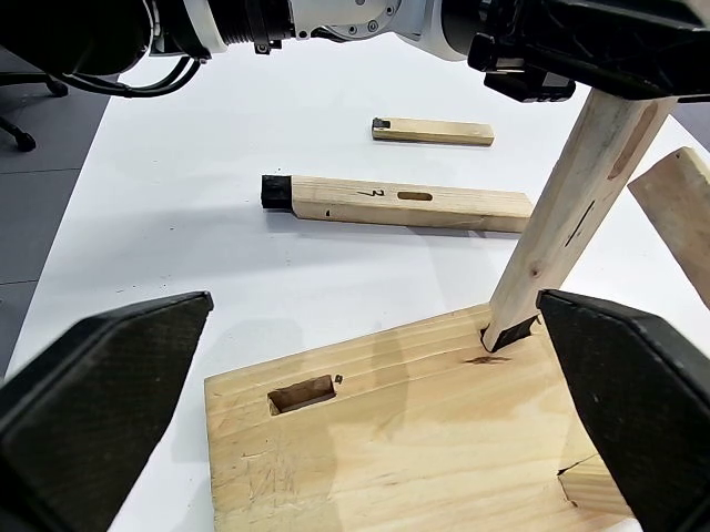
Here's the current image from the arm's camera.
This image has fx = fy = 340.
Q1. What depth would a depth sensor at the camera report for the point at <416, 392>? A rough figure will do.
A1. Approx. 20 centimetres.

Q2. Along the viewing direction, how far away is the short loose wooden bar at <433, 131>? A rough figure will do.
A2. Approx. 37 centimetres.

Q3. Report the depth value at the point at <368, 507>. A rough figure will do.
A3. Approx. 16 centimetres.

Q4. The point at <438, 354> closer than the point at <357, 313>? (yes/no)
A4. Yes.

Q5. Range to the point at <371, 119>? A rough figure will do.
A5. Approx. 39 centimetres.

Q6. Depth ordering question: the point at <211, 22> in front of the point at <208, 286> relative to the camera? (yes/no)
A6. Yes.

